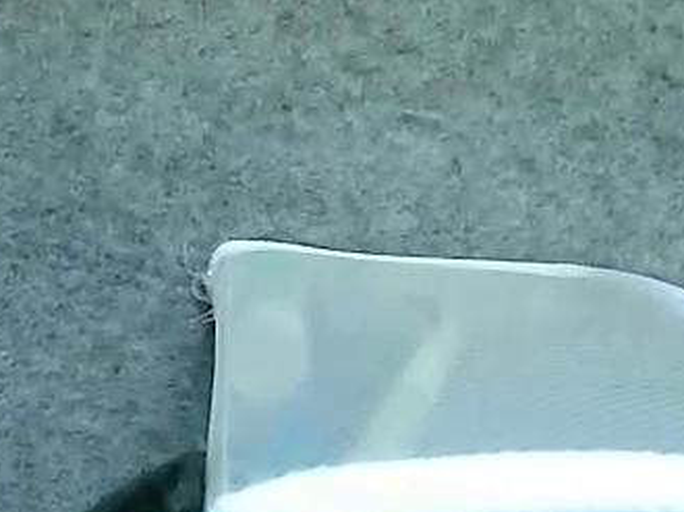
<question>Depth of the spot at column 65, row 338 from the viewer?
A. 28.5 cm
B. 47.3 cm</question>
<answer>A.</answer>
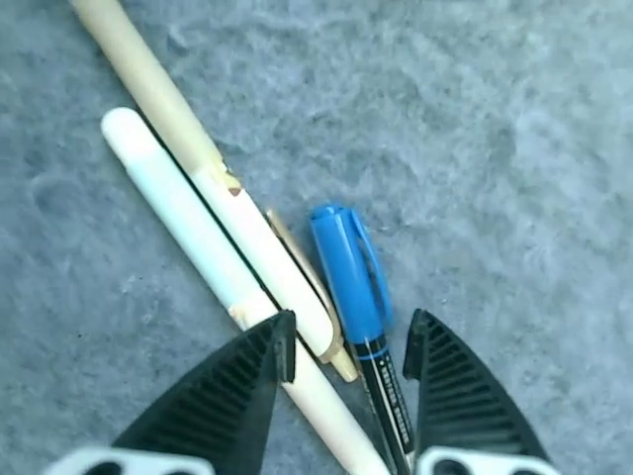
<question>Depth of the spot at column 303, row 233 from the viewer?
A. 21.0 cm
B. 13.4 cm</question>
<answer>B.</answer>
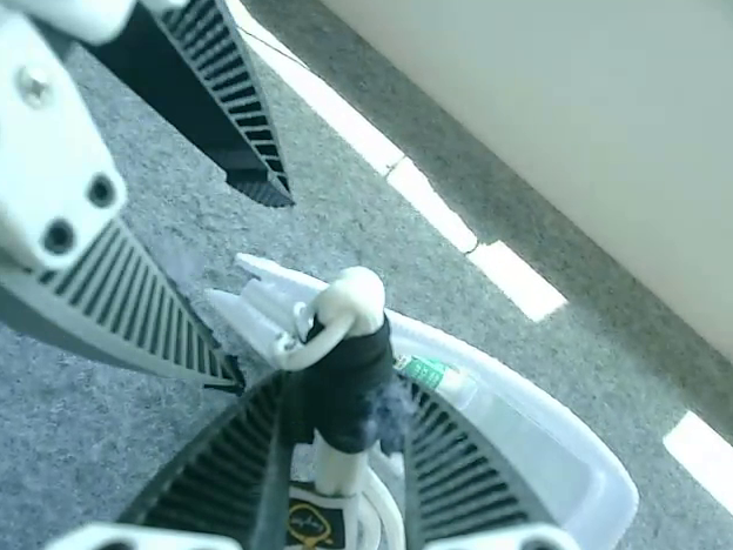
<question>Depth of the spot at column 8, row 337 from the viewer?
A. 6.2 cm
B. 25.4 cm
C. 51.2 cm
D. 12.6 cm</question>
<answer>B.</answer>
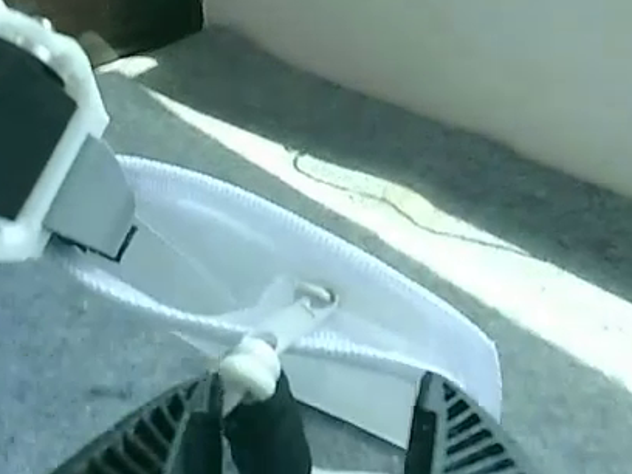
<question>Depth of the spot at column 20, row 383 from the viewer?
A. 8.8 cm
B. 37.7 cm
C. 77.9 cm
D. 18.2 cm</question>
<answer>B.</answer>
